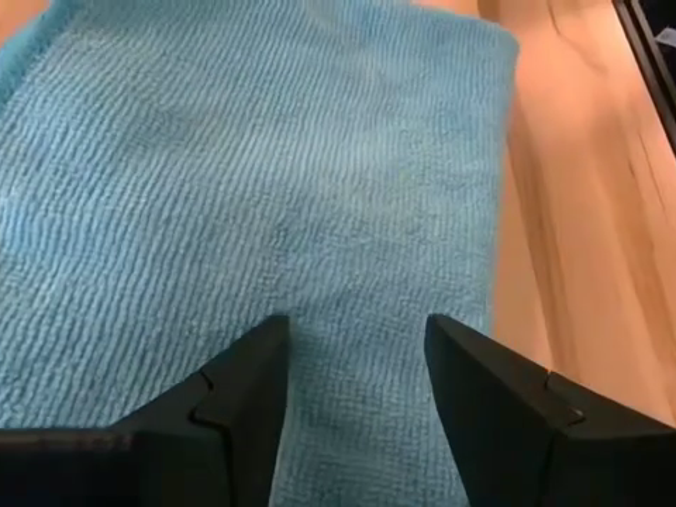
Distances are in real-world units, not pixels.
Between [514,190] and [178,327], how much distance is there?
13.2 cm

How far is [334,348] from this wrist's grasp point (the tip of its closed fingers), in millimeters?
12

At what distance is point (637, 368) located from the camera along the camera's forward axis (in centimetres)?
15.6

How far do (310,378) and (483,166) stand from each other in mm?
97

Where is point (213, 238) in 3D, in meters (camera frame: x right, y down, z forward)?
(-0.033, -0.004, 0.118)

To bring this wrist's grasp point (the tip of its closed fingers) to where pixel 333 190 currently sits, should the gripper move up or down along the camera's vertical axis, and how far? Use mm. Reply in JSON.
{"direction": "up", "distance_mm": 39}

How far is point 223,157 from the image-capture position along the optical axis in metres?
0.129

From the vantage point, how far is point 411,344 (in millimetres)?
128

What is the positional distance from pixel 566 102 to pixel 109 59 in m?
0.192

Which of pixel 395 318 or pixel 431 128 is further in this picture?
pixel 431 128

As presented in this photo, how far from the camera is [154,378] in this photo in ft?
0.341

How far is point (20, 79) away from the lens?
12.3 cm

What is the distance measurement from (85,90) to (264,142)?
0.052 meters

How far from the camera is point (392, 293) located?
13.1 centimetres

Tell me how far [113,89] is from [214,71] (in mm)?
31

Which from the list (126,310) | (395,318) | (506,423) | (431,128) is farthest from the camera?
(431,128)

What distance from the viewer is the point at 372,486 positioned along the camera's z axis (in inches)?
4.26

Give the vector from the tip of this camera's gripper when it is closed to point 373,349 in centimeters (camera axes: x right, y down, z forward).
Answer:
(0.3, 0.6, 1.3)

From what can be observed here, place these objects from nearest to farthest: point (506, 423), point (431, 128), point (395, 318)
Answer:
point (506, 423)
point (395, 318)
point (431, 128)

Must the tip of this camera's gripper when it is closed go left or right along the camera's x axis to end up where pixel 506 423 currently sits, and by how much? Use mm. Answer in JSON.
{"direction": "right", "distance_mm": 19}

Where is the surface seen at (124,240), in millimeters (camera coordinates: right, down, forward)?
(-54, -3, 113)

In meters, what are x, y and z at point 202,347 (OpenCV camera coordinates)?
(-0.033, 0.023, 0.109)

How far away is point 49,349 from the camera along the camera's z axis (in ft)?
0.331

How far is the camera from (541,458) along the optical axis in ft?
0.204

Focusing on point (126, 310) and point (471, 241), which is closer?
point (126, 310)

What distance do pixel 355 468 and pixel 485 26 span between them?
169mm

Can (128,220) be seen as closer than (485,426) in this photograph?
No
